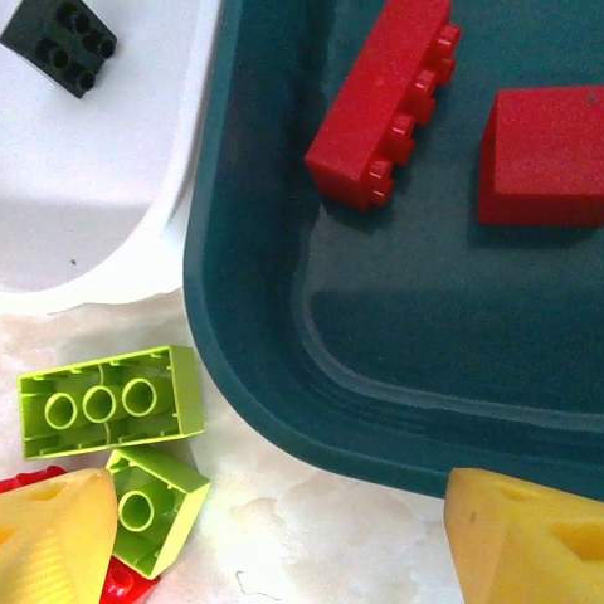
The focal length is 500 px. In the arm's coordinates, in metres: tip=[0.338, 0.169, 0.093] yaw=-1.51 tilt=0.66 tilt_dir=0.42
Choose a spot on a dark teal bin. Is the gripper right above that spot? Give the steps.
Dark teal bin: at (253, 378)
Going straight down, the gripper lands at: (302, 478)
Gap right in the picture ~ -0.014 m
Gap up in the picture ~ 0.023 m
Picture right, in the arm's axes = (cos(yaw), sin(yaw)) = (cos(-1.51), sin(-1.51)) = (0.061, -0.998)
Picture up, in the arm's axes = (-sin(yaw), cos(yaw)) = (0.998, 0.061)
Move = gap right * picture right + gap up * picture up = -0.014 * (0.061, -0.998) + 0.023 * (0.998, 0.061) = (0.022, 0.015) m
Target = tip + move = (0.338, 0.169) + (0.022, 0.015) = (0.360, 0.184) m
Distance to move = sqrt(0.022**2 + 0.015**2) = 0.027 m
Lined up (within 0.02 m)? 0.027 >= 0.02, so no
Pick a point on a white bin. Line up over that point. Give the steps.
White bin: at (0, 188)
Going straight down, the gripper lands at: (302, 478)
Gap right in the picture ~ -0.149 m
Gap up in the picture ~ 0.109 m
Picture right, in the arm's axes = (cos(yaw), sin(yaw)) = (cos(-1.51), sin(-1.51)) = (0.061, -0.998)
Picture up, in the arm's axes = (-sin(yaw), cos(yaw)) = (0.998, 0.061)
Move = gap right * picture right + gap up * picture up = -0.149 * (0.061, -0.998) + 0.109 * (0.998, 0.061) = (0.100, 0.155) m
Target = tip + move = (0.338, 0.169) + (0.100, 0.155) = (0.438, 0.324) m
Distance to move = sqrt(0.100**2 + 0.155**2) = 0.184 m
Lined up already (within 0.02 m)? 0.184 >= 0.02, so no
